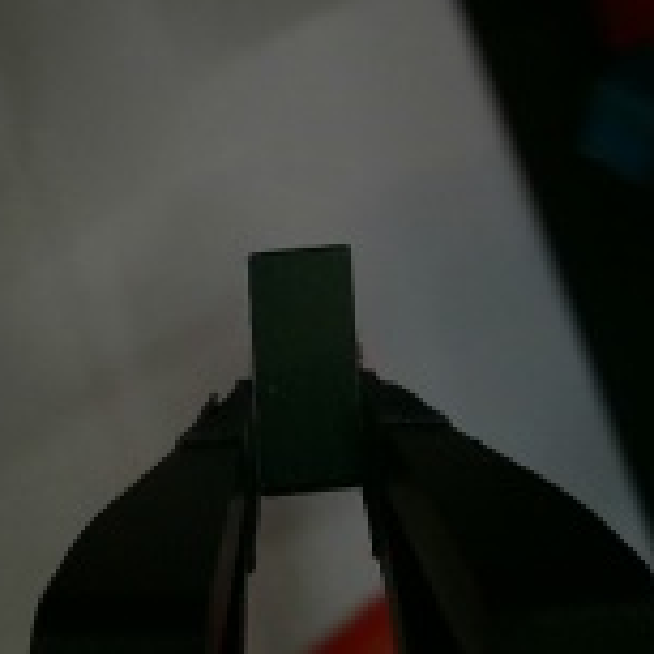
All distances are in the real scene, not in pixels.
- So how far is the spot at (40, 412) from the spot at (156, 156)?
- Approx. 7.4 cm.
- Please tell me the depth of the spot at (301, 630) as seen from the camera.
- Approx. 21.5 cm.
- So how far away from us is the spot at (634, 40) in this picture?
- Approx. 23.3 cm.
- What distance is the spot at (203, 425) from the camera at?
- Approx. 11.7 cm.
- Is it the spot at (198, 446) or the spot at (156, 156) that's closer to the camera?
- The spot at (198, 446).
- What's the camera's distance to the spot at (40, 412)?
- Approx. 21.1 cm.
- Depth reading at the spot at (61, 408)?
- Approx. 21.2 cm.
